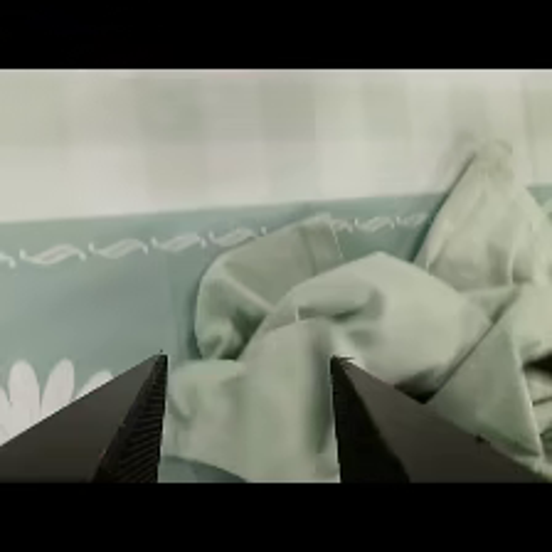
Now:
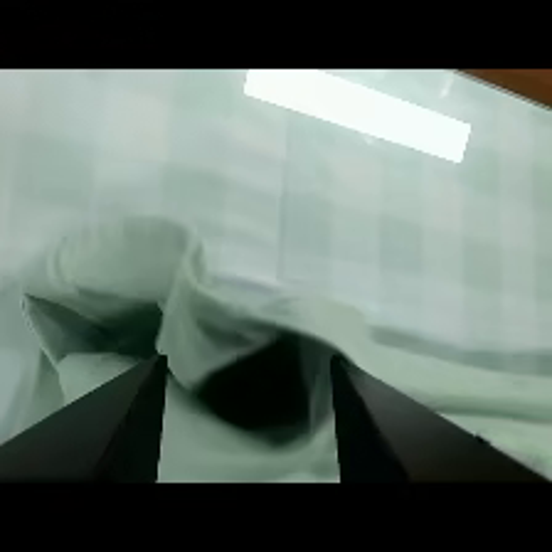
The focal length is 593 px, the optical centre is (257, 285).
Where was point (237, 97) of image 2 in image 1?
out of view
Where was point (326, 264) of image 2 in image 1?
out of view
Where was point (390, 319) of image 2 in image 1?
out of view
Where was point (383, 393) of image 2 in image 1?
on the gripper
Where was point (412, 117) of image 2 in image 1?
out of view
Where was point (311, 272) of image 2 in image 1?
out of view
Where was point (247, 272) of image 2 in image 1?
out of view
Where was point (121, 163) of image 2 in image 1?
out of view
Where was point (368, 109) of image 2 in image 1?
out of view
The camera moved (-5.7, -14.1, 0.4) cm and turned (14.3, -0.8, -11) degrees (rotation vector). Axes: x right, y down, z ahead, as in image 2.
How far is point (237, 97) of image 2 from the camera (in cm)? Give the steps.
Same point in image 1: out of view, so can't triangulate
Depth by eye ≈ 36.8 cm
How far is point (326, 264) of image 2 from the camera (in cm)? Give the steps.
Same point in image 1: out of view, so can't triangulate
Depth by eye ≈ 37.9 cm
